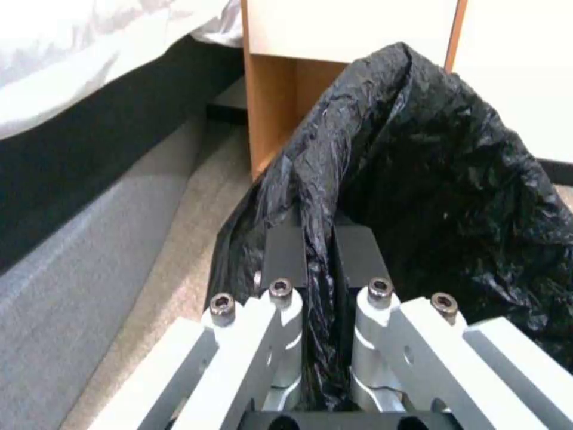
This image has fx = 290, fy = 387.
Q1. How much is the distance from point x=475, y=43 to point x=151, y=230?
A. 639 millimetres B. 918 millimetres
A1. A

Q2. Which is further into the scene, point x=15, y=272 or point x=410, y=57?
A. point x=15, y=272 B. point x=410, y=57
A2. A

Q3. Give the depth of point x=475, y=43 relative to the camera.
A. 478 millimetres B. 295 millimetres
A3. A

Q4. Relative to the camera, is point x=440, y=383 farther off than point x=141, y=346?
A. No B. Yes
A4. A

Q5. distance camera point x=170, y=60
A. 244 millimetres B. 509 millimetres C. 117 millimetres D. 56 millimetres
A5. B

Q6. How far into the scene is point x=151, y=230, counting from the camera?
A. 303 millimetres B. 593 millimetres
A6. B

